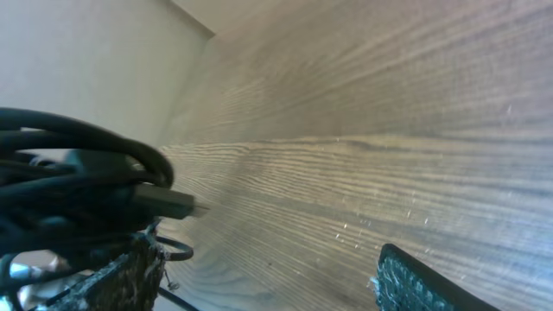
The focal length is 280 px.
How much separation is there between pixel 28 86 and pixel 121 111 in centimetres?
19.4

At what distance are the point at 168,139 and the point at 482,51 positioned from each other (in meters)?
0.723

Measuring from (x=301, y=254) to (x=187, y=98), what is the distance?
668 mm

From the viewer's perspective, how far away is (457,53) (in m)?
0.221

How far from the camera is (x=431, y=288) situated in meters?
0.064

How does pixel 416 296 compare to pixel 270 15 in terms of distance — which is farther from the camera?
pixel 270 15

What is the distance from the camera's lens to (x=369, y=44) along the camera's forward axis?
11.99 inches

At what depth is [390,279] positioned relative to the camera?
0.278 ft

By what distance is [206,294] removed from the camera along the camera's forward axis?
0.344 meters

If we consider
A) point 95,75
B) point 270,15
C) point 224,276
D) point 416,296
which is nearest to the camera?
point 416,296

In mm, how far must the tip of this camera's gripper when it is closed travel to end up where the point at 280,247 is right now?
194

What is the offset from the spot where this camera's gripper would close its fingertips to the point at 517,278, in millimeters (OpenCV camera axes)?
(126, 30, 49)

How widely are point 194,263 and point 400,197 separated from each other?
303 mm

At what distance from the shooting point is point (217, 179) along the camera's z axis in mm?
447

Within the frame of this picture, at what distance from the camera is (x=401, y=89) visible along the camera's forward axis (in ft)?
0.813

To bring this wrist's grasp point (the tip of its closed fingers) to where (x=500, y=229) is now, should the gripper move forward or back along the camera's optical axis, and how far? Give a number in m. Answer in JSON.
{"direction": "forward", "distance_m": 0.062}

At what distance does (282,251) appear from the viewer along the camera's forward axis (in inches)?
10.90

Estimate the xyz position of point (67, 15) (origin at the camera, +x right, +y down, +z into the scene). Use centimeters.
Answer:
(-49.9, -33.6, 67.1)

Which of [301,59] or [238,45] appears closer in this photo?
[301,59]

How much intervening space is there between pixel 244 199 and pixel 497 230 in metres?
0.266

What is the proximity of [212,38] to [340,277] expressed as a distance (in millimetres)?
835

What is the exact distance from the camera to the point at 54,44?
0.659 meters

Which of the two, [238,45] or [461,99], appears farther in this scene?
[238,45]

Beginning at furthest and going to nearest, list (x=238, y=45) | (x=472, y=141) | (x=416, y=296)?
(x=238, y=45)
(x=472, y=141)
(x=416, y=296)

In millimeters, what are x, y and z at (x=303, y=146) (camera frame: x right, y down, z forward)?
(33, -8, 318)

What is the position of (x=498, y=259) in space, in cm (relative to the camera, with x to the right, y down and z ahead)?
(12.3, 5.8, 15.2)

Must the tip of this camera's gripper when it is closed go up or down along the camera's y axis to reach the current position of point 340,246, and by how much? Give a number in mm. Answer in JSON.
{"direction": "down", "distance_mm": 41}
